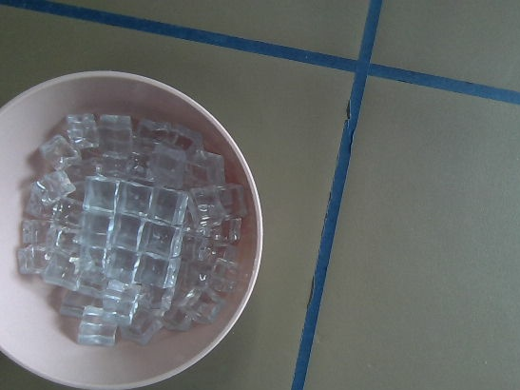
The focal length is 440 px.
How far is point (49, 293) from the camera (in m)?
0.330
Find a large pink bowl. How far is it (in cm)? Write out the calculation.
Position in the image: (36, 337)
Edges: (131, 74), (131, 387)
Apparent size = 387 - 74 = 313 px
Physical size ≈ 20.0 cm
Distance from the camera = focal length * physical size / apparent size = 440 * 20.0 / 313 = 28.1 cm
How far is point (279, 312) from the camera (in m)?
0.372
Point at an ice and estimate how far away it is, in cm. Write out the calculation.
Position in the image: (58, 152)
Edges: (48, 141), (71, 164)
Apparent size = sqrt((71 - 48)^2 + (164 - 141)^2) = 33 px
Physical size ≈ 2.2 cm
Distance from the camera = focal length * physical size / apparent size = 440 * 2.2 / 33 = 29.3 cm
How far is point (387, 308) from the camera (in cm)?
37.1
